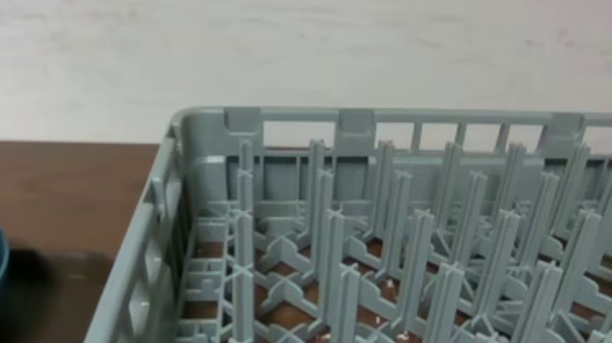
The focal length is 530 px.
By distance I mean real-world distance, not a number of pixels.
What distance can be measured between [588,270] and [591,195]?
0.256 feet

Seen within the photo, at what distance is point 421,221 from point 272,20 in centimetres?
31.8

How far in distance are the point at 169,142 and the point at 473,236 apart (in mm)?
235

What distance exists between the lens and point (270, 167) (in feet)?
1.439

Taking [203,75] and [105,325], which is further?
[203,75]

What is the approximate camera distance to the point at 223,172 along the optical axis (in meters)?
0.446

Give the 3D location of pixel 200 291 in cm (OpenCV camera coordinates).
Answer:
(-7.4, 8.5, 36.7)

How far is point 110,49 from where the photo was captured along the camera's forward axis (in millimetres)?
566

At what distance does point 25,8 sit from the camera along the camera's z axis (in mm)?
546

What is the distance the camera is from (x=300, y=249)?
419 mm

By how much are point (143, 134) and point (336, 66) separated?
0.755 feet

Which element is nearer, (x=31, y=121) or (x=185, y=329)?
(x=185, y=329)

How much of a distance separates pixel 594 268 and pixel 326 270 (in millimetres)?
228

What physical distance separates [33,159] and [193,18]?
0.226 meters

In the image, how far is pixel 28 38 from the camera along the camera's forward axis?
55.8cm

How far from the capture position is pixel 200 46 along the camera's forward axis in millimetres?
568

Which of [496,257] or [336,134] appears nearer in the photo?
[496,257]

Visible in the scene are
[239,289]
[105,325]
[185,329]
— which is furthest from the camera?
[185,329]

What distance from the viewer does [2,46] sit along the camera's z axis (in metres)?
0.561

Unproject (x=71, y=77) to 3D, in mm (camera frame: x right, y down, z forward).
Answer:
(-251, -100, 577)

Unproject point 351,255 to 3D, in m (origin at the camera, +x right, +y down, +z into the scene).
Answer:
(0.037, 0.069, 0.427)

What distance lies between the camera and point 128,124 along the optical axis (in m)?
0.602

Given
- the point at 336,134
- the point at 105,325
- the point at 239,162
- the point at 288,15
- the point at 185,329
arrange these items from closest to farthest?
1. the point at 105,325
2. the point at 185,329
3. the point at 239,162
4. the point at 336,134
5. the point at 288,15
